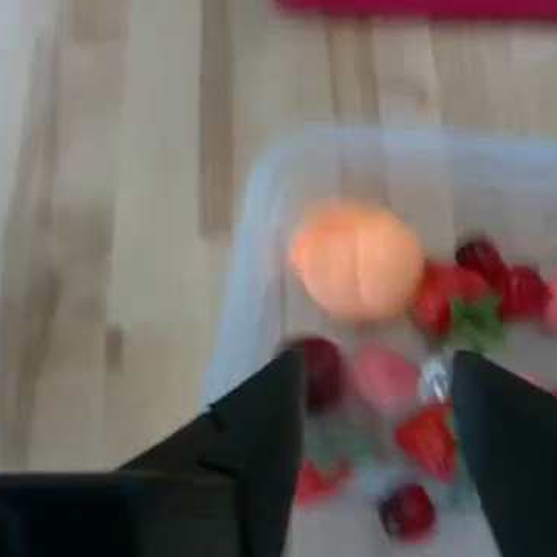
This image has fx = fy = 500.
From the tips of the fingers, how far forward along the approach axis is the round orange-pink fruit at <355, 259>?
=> About 109 millimetres.
